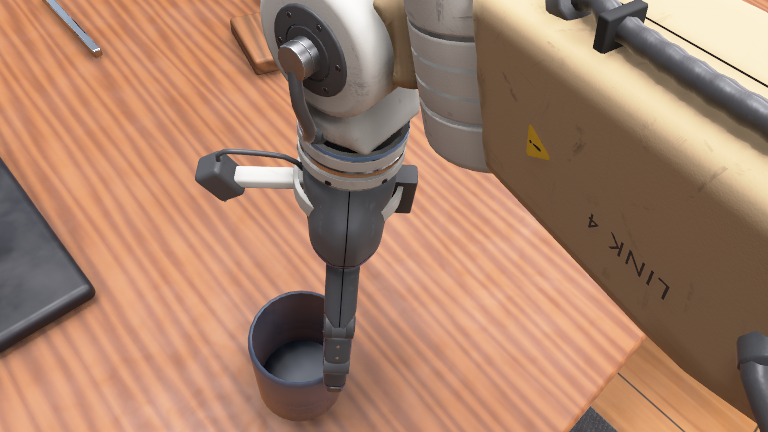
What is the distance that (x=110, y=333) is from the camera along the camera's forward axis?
0.507 m

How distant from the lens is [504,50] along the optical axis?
0.508 feet

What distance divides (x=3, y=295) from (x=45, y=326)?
0.147ft

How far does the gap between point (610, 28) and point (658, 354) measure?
4.802ft

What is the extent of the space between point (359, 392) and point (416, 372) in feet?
0.186

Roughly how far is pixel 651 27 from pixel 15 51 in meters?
0.796

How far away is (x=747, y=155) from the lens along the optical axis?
4.14 inches

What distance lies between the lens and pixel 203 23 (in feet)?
2.562

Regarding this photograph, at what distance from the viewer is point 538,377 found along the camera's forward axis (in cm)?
53.0

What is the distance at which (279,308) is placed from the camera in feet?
1.507

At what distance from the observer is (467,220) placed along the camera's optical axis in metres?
0.630

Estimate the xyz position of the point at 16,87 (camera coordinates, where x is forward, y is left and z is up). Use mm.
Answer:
(670, 442, 155)

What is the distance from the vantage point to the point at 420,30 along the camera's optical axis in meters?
0.185

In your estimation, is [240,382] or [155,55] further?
[155,55]

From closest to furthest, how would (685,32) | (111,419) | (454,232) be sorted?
(685,32)
(111,419)
(454,232)

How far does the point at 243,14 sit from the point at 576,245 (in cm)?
75.3

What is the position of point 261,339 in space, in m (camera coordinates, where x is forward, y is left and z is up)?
(0.467, 0.103, -0.104)

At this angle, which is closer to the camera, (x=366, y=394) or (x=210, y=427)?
(x=210, y=427)

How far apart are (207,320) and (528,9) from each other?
0.456m

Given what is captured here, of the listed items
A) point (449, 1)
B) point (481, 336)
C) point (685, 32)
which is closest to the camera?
point (685, 32)

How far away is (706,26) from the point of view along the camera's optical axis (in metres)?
0.134

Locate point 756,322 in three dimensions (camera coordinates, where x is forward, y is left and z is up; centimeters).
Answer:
(11.1, -7.4, -2.1)

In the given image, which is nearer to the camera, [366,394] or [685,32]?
[685,32]
